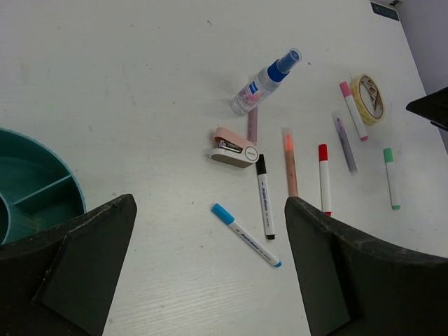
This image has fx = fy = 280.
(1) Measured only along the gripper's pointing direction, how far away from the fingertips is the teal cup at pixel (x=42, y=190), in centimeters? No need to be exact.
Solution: 4
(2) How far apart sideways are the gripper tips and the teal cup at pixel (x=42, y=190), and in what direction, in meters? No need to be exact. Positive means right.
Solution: -0.13
